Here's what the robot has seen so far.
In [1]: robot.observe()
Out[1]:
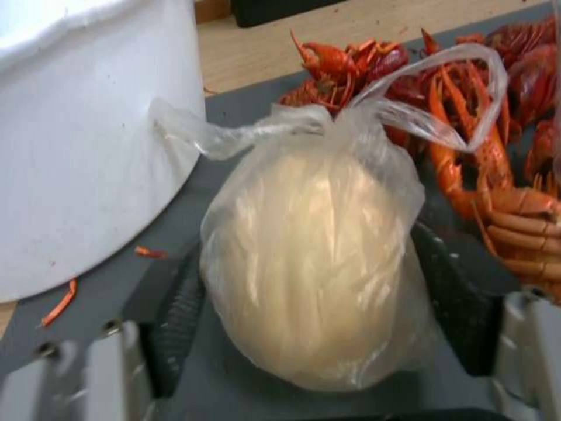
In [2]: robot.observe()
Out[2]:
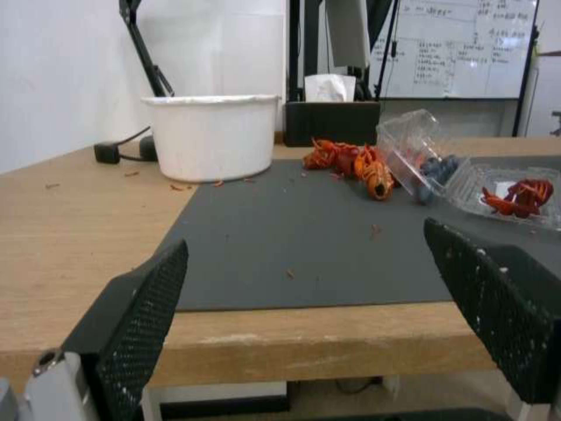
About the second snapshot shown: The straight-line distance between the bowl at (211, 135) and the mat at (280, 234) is 17.8 cm.
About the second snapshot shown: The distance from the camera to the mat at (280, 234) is 27.3 cm.
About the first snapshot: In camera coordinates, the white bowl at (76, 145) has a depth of 11.6 cm.
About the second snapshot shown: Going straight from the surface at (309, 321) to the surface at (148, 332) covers 10.7 cm.
